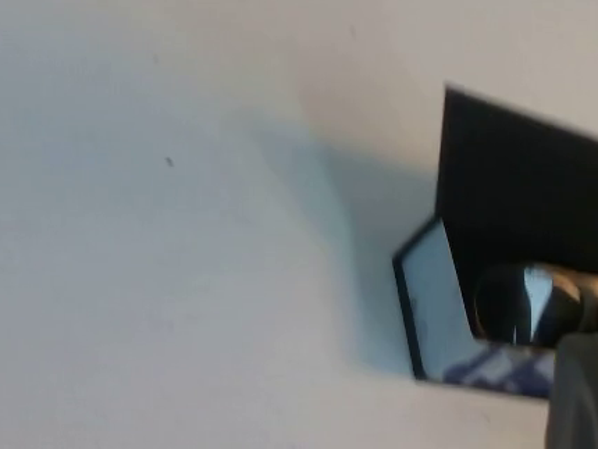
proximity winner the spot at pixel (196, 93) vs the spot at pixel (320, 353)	The spot at pixel (320, 353).
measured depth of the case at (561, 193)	0.36 metres.
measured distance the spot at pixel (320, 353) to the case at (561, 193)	0.13 metres.
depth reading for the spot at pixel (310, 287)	0.34 metres.
